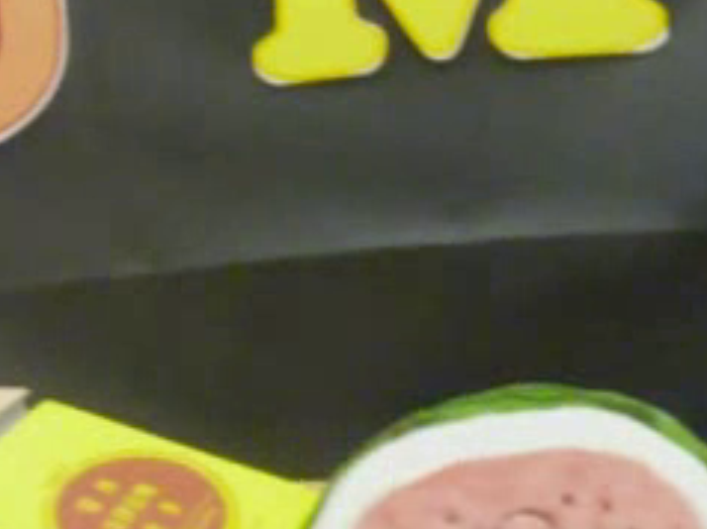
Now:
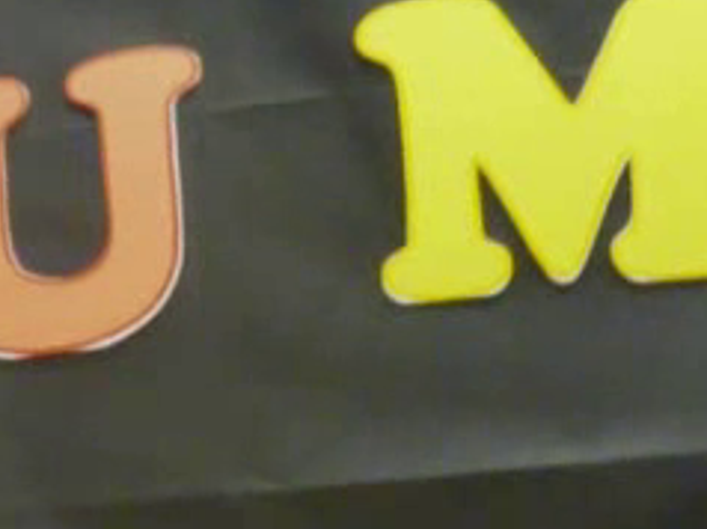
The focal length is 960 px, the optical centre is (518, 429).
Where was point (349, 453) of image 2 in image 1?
[223, 240]
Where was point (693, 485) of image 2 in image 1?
[575, 275]
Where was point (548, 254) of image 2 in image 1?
[422, 31]
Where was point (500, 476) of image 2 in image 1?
[372, 262]
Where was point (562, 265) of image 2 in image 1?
[438, 43]
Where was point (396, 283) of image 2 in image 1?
[268, 65]
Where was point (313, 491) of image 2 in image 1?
[190, 279]
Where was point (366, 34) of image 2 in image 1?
out of view
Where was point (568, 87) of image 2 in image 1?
out of view
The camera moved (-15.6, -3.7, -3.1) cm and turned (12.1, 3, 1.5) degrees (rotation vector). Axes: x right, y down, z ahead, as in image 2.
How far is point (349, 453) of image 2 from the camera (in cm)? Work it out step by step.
In image 1: (223, 240)
Lens distortion: too large to triangulate
Estimated depth ≈ 84.7 cm
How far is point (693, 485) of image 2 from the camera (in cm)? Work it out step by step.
In image 1: (575, 275)
Lens distortion: too large to triangulate
Estimated depth ≈ 86.9 cm
